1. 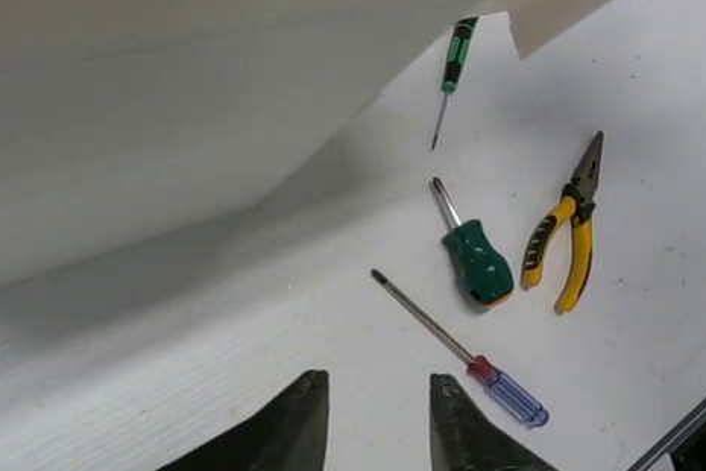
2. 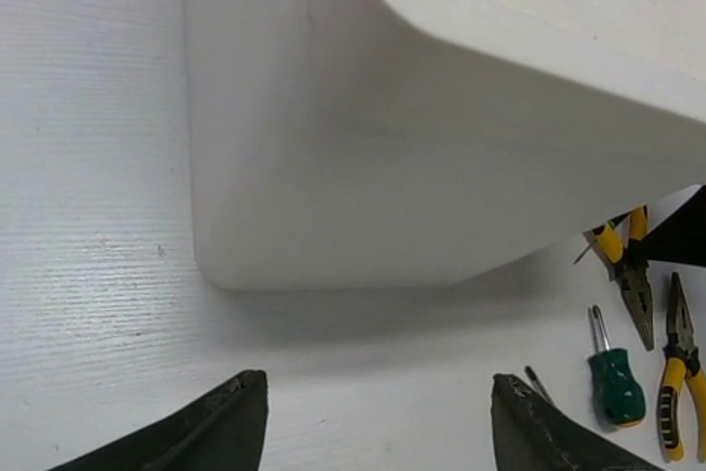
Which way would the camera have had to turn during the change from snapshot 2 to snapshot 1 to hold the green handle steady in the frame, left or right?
Left.
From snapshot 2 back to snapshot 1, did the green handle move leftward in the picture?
Yes.
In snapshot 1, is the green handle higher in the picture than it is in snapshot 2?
Yes.
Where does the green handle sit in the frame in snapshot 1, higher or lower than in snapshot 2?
Higher.
